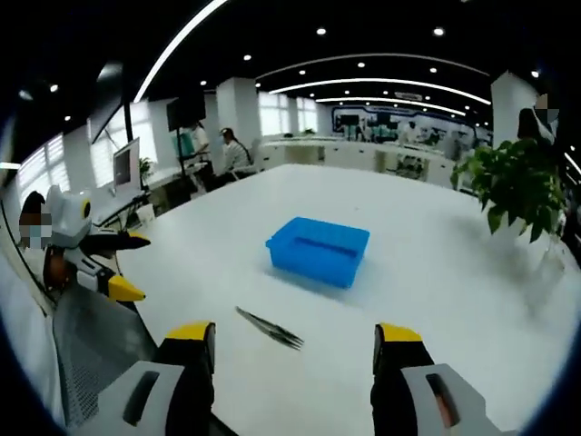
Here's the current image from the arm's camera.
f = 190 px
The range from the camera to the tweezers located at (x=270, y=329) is 248 millimeters.
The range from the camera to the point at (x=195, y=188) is 2250 millimeters.
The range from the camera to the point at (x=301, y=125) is 5409 millimeters.
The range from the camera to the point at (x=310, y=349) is 217 millimeters.
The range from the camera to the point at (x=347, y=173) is 967 millimeters.
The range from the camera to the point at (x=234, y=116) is 3619 millimeters.
